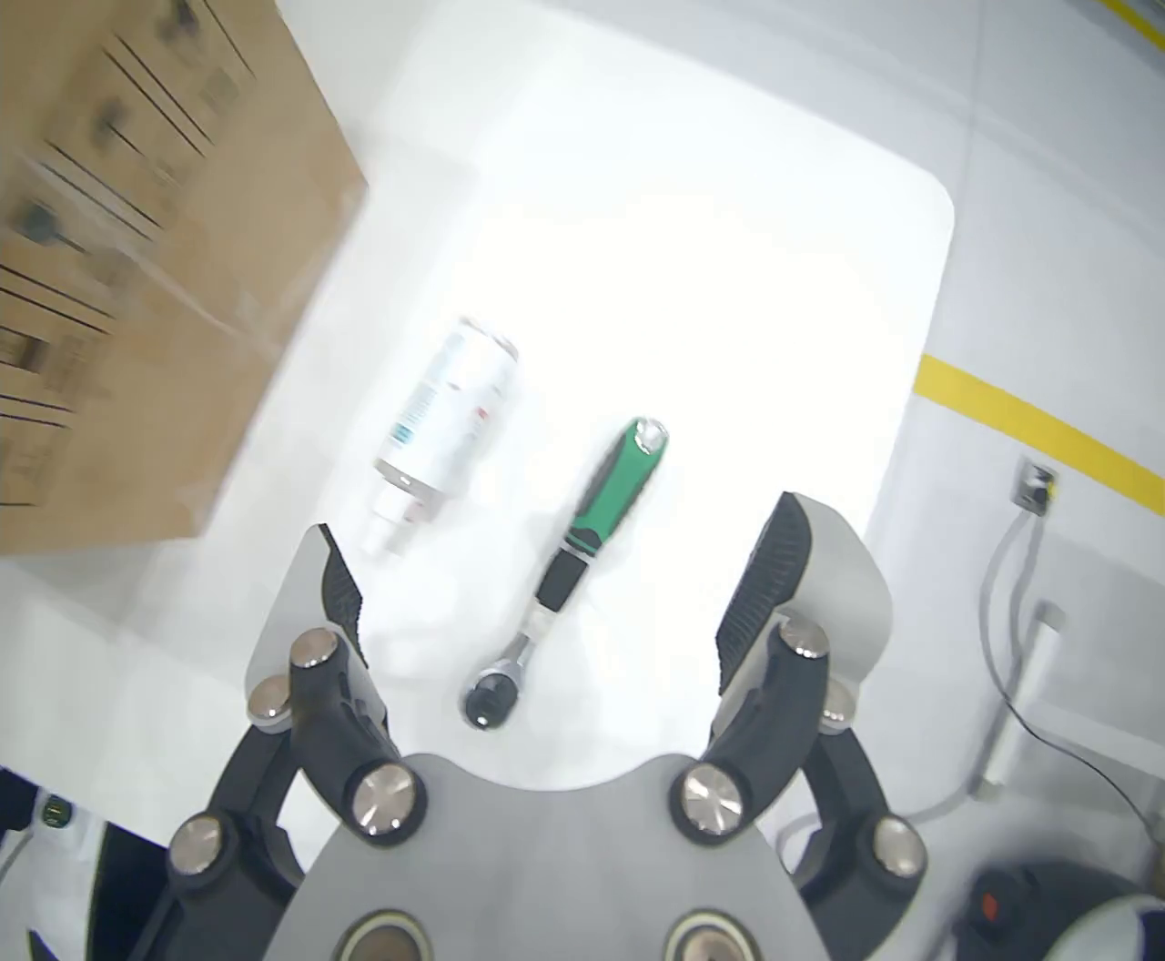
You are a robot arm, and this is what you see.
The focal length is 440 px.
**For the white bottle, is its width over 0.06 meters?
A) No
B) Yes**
A

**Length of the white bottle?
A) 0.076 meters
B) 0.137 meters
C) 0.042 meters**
B

